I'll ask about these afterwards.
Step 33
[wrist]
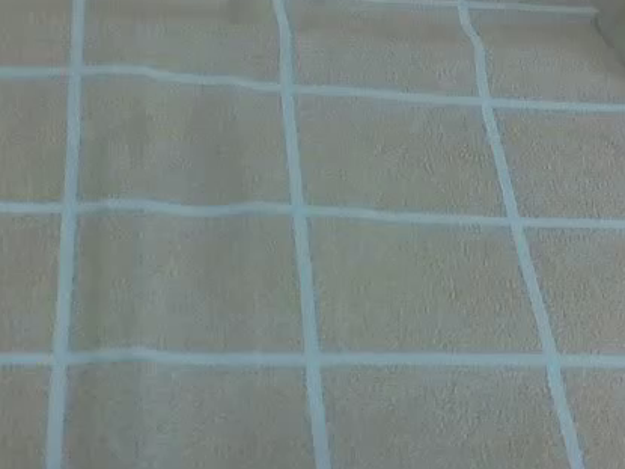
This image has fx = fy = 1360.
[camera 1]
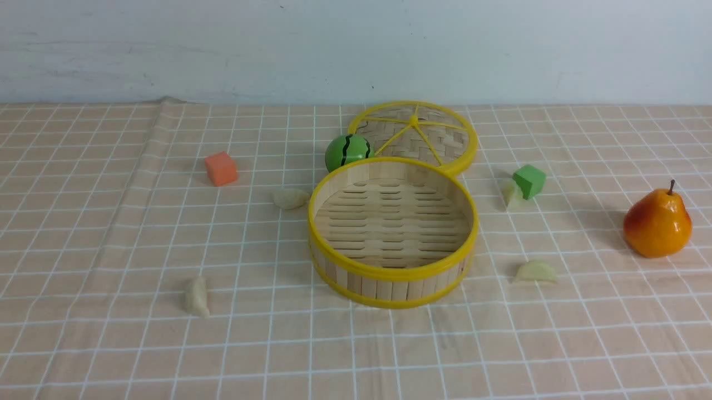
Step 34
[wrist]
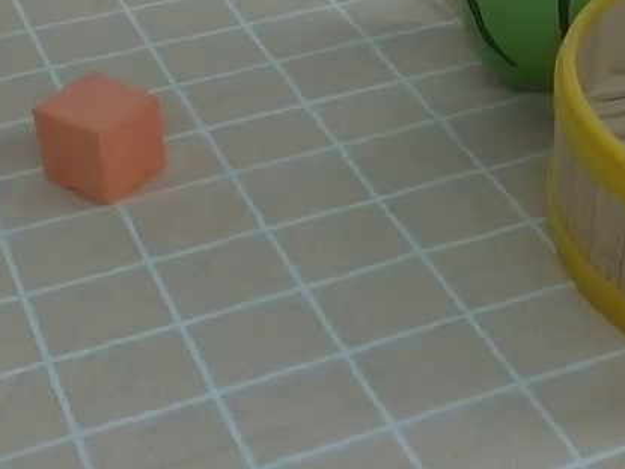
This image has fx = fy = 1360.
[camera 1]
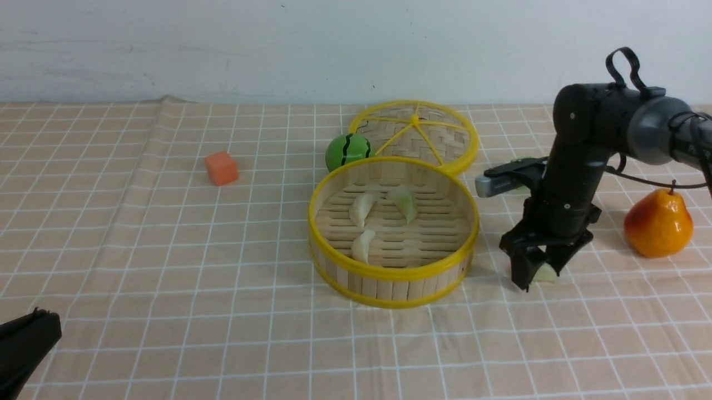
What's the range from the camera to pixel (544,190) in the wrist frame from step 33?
Approximately 311 mm.
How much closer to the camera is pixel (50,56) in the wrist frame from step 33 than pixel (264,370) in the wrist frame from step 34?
154 mm.
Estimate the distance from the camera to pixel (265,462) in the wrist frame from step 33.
Approximately 247 mm.
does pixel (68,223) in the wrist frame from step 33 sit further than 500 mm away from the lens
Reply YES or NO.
NO.
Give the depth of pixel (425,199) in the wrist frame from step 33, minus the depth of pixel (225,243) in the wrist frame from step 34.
-229 mm.
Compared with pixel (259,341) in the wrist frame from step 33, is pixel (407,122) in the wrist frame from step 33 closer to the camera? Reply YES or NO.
NO.
